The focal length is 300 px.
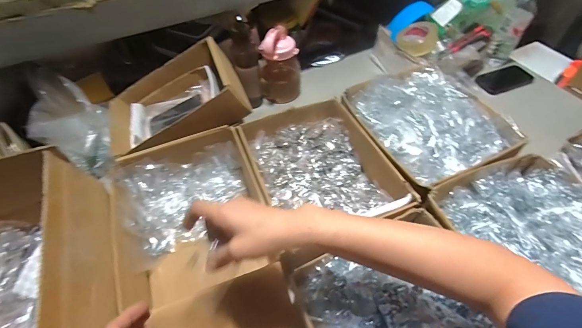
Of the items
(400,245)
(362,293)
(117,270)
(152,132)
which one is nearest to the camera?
(400,245)

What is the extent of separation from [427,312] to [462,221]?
21.5 cm

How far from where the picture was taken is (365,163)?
2.106 ft

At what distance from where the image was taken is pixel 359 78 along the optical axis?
3.282ft

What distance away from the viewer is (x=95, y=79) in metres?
0.767

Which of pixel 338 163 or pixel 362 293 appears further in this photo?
pixel 338 163

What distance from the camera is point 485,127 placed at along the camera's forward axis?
629 millimetres

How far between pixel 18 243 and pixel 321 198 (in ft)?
1.892

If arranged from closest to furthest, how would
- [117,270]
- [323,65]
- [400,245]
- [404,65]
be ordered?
[400,245] < [117,270] < [404,65] < [323,65]

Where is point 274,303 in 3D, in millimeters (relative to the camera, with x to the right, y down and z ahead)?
(-25, 219, 467)

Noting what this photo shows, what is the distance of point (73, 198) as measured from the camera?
1.481ft

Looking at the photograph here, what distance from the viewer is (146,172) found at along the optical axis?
621mm

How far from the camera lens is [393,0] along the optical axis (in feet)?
3.438

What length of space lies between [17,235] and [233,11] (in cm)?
65.0

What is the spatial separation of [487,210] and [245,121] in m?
0.600

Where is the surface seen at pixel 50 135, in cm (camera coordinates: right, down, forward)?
(-56.5, -6.6, 69.7)

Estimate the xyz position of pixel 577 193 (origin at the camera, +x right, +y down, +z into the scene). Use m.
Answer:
(0.494, 0.050, 0.512)

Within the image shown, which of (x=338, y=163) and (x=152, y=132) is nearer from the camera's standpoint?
(x=338, y=163)

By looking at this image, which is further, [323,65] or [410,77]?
[323,65]

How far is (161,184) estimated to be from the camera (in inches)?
25.22

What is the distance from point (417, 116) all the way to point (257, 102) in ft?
1.430

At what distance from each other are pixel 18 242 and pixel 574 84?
4.470ft

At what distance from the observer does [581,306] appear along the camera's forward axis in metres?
0.247
